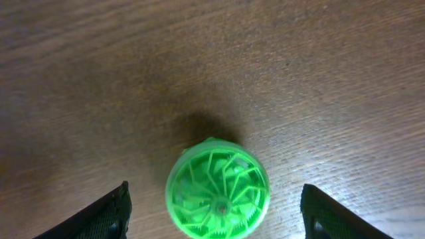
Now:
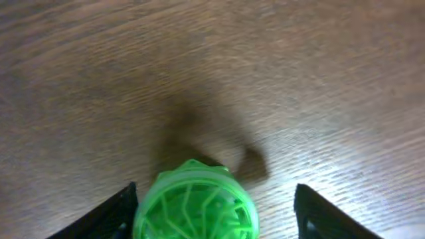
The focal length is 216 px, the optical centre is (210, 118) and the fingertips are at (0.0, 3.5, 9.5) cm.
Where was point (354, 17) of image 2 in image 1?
[372, 23]
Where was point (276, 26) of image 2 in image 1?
[307, 28]
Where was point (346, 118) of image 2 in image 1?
[362, 109]
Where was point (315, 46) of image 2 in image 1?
[338, 47]
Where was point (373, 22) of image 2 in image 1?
[388, 28]
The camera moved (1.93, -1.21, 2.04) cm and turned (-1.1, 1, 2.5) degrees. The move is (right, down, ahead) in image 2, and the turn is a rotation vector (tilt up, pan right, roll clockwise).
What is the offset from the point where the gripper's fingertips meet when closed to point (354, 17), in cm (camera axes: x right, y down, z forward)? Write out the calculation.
Match in image 1: (372, 23)
Lens distortion: small
Without the rotation = (372, 23) rotated by (1.1, -1, -2.5) degrees = (363, 12)
Shift in x = 363 - 354 = 9 px, too small to triangulate
Estimated depth ~ 10.7 cm
Right of the camera = (x - centre x) * depth / focal length = (354 - 210) * 10.7 / 216 = 7.1 cm
Down from the camera = (y - centre y) * depth / focal length = (17 - 118) * 10.7 / 216 = -5.0 cm
From the fingertips = (right, down, depth) - fingertips = (7.1, -5.0, 10.7) - (0.0, 3.5, 9.5) = (7.1, -8.5, 1.2) cm
Between the fingers? no
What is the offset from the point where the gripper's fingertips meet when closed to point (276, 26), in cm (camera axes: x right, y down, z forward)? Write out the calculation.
Match in image 1: (307, 28)
Lens distortion: small
Without the rotation = (307, 28) rotated by (1.1, -1, -2.5) degrees = (299, 20)
Shift in x = 299 - 276 = 23 px
Pixels from centre = 299 - 210 = 89 px
Depth = (focal length * move right - pixels from centre * move ahead) / shift = (216 * 1.93 - 89 * 2.04) / 23 = (416.88 - 181.56) / 23 = 235.32 / 23 = 10.2 cm
Right of the camera = (x - centre x) * depth / focal length = (276 - 210) * 10.2 / 216 = 3.1 cm
Down from the camera = (y - centre y) * depth / focal length = (26 - 118) * 10.2 / 216 = -4.3 cm
From the fingertips = (right, down, depth) - fingertips = (3.1, -4.3, 10.2) - (0.0, 3.5, 9.5) = (3.1, -7.8, 0.7) cm
Between the fingers? no
